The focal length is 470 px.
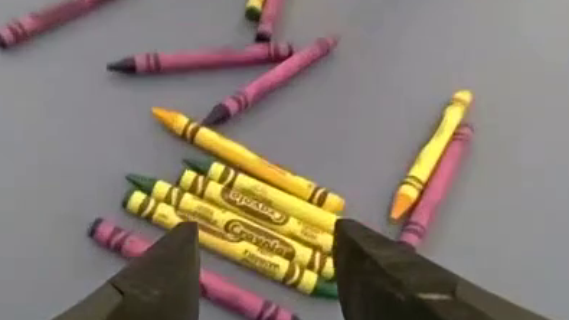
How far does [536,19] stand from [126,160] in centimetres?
27.7

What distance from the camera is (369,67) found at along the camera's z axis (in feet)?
0.846

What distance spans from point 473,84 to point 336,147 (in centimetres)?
9.9

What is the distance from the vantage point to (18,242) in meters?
0.158

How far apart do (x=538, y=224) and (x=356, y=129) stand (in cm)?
9.2

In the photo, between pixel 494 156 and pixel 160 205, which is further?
pixel 494 156

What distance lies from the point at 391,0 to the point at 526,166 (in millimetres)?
123

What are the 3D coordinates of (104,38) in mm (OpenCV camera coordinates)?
(-88, -60, 221)

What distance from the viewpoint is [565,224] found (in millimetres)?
235

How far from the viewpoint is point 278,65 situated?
23.2 cm

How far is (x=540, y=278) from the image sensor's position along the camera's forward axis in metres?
0.214

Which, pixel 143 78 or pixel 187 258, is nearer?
pixel 187 258

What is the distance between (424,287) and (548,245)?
179 mm

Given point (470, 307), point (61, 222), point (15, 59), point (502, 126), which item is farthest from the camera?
point (502, 126)

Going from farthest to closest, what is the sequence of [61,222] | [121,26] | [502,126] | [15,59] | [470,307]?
[502,126] > [121,26] > [15,59] > [61,222] > [470,307]

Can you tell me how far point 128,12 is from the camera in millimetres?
234

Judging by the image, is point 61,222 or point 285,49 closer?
point 61,222

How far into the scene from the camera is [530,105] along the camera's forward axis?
0.274 m

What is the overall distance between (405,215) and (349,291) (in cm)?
12.1

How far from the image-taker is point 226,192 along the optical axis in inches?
7.30

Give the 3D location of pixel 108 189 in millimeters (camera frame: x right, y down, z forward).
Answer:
(-70, 12, 179)

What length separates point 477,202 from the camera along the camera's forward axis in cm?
22.7

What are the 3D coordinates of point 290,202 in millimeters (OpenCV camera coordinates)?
(2, 17, 190)
